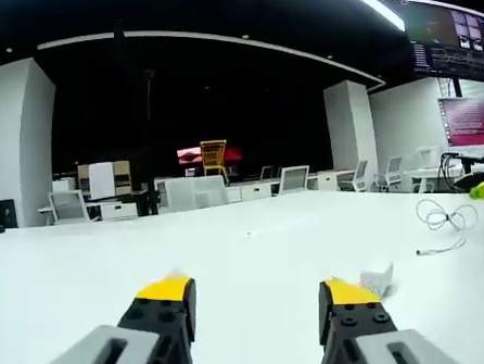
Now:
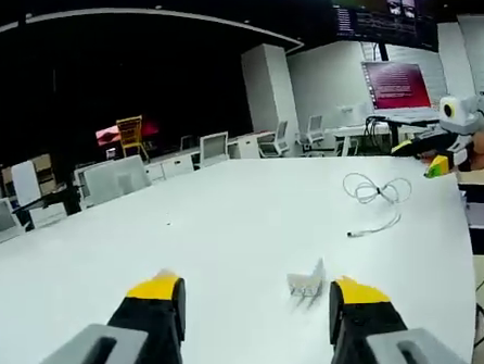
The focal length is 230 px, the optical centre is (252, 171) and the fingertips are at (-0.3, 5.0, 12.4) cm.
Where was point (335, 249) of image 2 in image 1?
[403, 263]
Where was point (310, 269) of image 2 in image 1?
[380, 269]
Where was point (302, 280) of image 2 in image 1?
[371, 279]
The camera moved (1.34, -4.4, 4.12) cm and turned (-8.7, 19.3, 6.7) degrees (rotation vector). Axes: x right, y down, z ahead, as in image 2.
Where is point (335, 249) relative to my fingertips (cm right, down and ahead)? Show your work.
In image 1: (403, 263)
Lens distortion: too large to triangulate
Depth ≈ 31.7 cm
Right of the camera ≈ 12.7 cm
Down from the camera ≈ 11.8 cm
From the fingertips = (right, down, depth) - fingertips = (12.7, 11.8, 31.7) - (-0.3, 5.0, 12.4) = (13.0, 6.8, 19.3) cm
Between the fingers? no
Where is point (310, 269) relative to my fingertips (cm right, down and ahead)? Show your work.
In image 1: (380, 269)
Lens distortion: too large to triangulate
Depth ≈ 23.7 cm
Right of the camera ≈ 6.5 cm
Down from the camera ≈ 11.1 cm
From the fingertips = (right, down, depth) - fingertips = (6.5, 11.1, 23.7) - (-0.3, 5.0, 12.4) = (6.8, 6.1, 11.3) cm
Between the fingers? no
